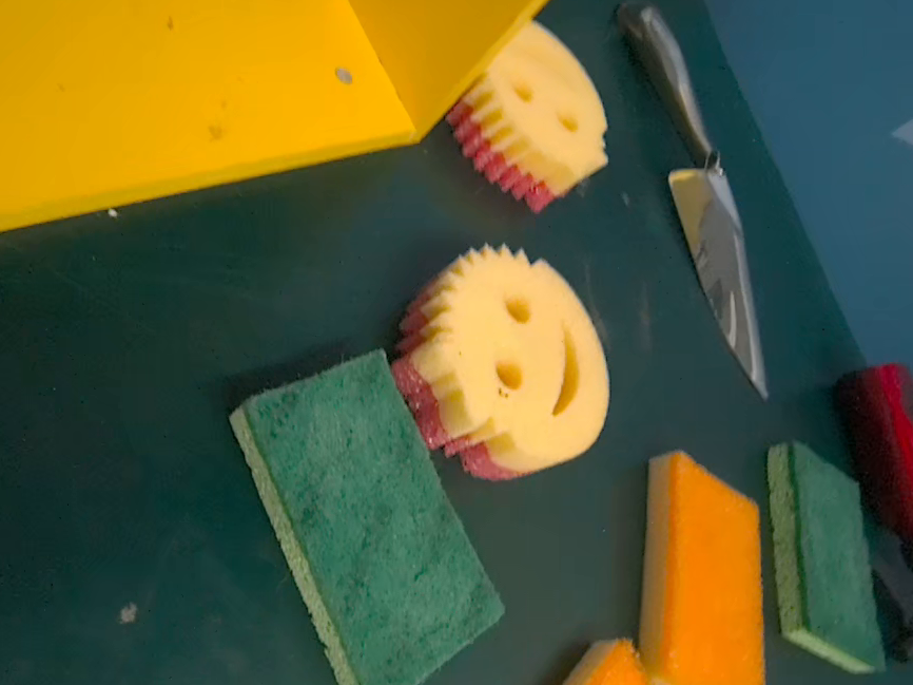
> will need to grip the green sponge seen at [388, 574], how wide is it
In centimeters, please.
7.0
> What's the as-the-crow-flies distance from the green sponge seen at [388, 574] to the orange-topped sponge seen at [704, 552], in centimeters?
19.8
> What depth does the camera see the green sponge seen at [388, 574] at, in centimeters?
26.8
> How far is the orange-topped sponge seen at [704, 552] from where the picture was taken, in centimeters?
37.2
